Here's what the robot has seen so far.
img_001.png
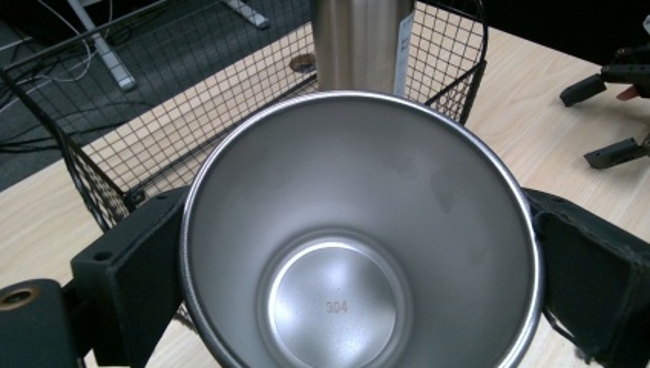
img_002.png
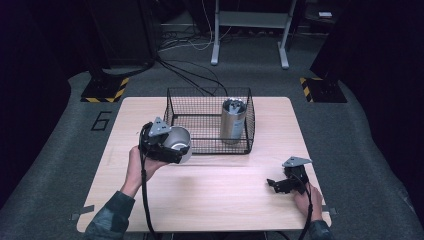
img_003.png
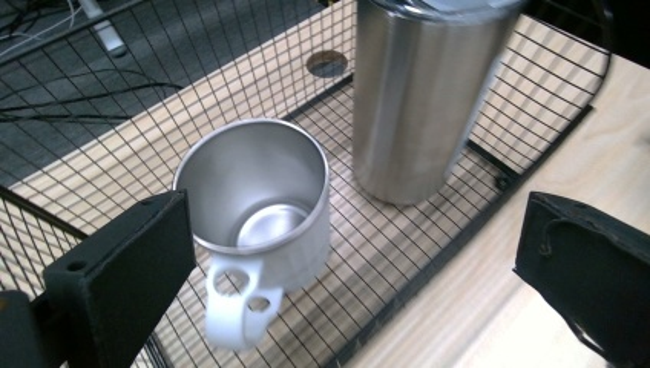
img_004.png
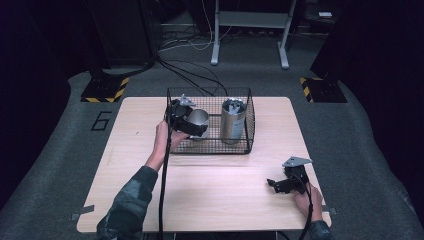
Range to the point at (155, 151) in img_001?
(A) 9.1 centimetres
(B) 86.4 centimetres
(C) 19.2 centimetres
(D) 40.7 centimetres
(D) 40.7 centimetres
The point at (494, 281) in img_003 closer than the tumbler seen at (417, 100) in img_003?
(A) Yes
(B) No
(B) No
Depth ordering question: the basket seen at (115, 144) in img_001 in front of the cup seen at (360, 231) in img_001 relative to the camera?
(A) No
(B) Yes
(A) No
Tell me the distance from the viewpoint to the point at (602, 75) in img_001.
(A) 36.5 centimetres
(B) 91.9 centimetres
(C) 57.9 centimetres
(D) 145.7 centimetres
(A) 36.5 centimetres
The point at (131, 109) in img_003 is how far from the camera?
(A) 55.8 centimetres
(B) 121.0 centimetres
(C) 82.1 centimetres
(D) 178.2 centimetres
(B) 121.0 centimetres
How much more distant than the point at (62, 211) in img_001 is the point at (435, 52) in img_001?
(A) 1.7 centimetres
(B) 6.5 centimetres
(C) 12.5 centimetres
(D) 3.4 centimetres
(C) 12.5 centimetres
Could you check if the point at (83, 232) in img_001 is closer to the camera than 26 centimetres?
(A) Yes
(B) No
(B) No
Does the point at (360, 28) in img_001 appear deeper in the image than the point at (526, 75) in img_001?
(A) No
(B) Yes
(A) No
